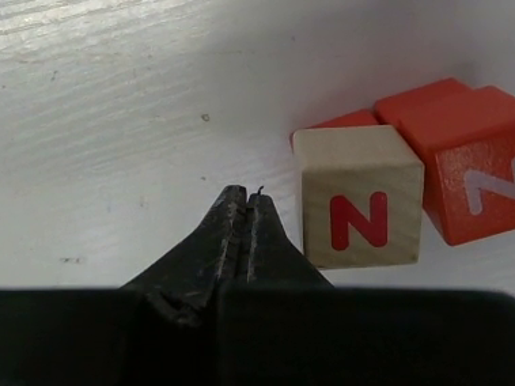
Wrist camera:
the tan block at 360,196 width, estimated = 3 cm
